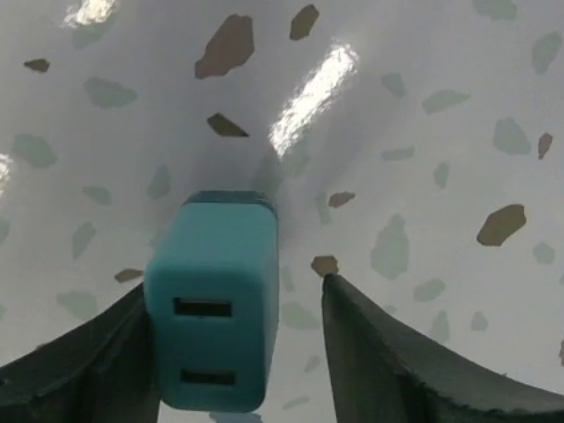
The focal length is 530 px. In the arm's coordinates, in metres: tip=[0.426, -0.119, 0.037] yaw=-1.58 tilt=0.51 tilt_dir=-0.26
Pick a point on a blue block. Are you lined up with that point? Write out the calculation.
Blue block: pixel (211, 274)
Spot straight below the gripper: (245, 288)
Gap right in the image ≈ -0.011 m
Gap up in the image ≈ 0.021 m
Image right, in the arm's axes = (cos(yaw), sin(yaw)) = (cos(-1.58), sin(-1.58)) = (-0.009, -1.000)
Image up, in the arm's axes = (-sin(yaw), cos(yaw)) = (1.000, -0.009)
Move = gap right * image right + gap up * image up = -0.011 * (-0.009, -1.000) + 0.021 * (1.000, -0.009) = (0.021, 0.011) m
Goal = tip + move = (0.426, -0.119) + (0.021, 0.011) = (0.447, -0.108) m
Distance to move = sqrt(0.021^2 + 0.011^2) = 0.024 m
Lined up (within 0.02 m)? 0.024 >= 0.02, so no
